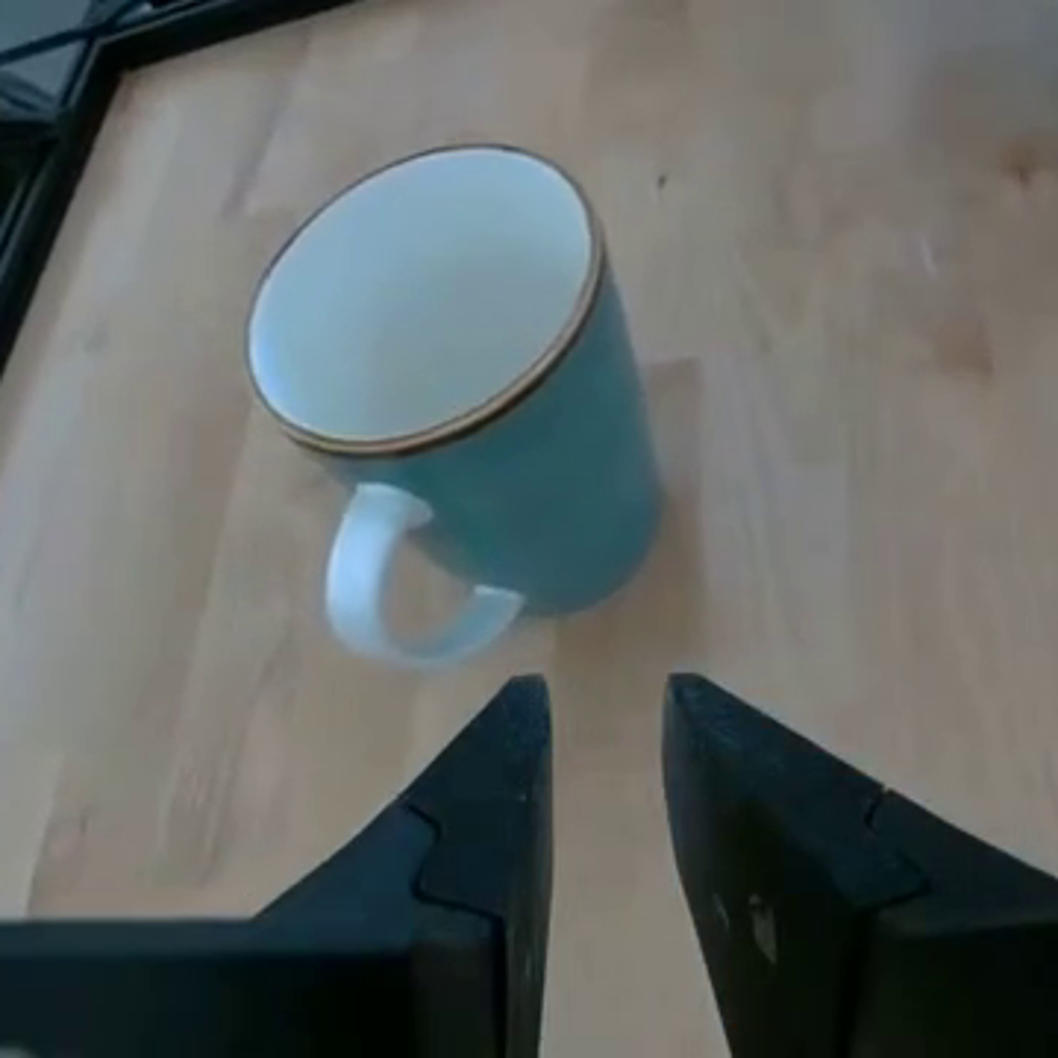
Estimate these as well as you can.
[request] Any idea how wide the mug is? No need to be exact.
[reply] Approximately 8 centimeters.
[request] How much does the mug measure along its longest side? No need to be exact.
[reply] It's about 13 centimeters long.
